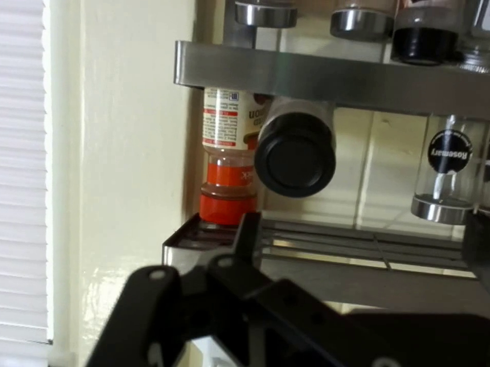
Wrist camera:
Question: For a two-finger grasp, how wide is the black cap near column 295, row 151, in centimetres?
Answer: roughly 4.2 centimetres

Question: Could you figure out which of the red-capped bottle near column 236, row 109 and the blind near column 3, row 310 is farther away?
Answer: the blind

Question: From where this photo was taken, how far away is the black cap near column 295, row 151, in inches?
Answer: roughly 7.6 inches

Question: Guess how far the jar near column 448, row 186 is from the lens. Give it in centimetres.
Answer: roughly 26.8 centimetres

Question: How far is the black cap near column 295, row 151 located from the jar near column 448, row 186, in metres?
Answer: roughly 0.134 metres

